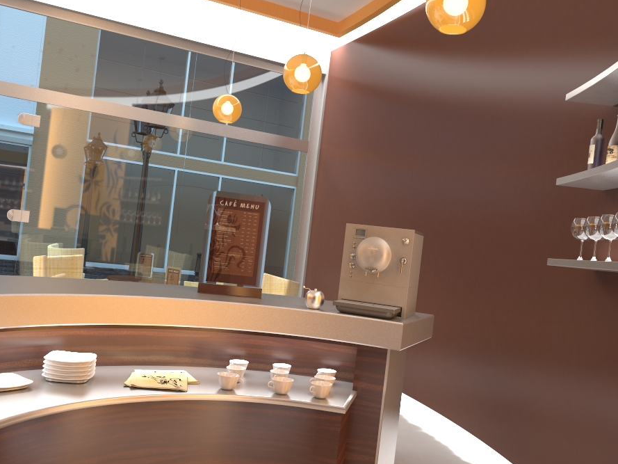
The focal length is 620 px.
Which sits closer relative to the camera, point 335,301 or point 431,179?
point 335,301

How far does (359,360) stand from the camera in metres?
2.28

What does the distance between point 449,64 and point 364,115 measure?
61.1 inches

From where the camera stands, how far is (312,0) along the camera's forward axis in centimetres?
679

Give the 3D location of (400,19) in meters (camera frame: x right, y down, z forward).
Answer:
(0.95, -2.20, 6.41)

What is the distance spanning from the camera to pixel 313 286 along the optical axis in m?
7.54

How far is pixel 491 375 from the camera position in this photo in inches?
169

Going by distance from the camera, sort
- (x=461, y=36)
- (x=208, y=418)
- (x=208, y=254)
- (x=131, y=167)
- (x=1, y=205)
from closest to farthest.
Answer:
(x=208, y=418) → (x=208, y=254) → (x=461, y=36) → (x=1, y=205) → (x=131, y=167)

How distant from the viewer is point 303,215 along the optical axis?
308 inches

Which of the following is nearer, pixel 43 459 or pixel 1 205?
pixel 43 459

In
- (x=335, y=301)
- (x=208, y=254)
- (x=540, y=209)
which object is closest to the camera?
(x=335, y=301)

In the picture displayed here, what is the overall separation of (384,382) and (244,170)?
5466 millimetres

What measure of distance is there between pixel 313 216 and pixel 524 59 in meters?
3.83

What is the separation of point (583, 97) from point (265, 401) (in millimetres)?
2274

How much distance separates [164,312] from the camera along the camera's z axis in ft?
7.04

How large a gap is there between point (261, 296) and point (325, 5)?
5112 millimetres

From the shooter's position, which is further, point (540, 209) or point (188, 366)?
point (540, 209)

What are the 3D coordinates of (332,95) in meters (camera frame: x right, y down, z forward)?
(0.29, -1.68, 7.66)

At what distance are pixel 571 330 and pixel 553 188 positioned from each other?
91 cm

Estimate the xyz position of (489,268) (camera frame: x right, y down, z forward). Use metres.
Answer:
(1.32, 0.27, 4.51)

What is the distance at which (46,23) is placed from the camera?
21.2 feet

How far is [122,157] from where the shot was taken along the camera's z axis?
684 centimetres

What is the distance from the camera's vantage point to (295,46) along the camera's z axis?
7618mm
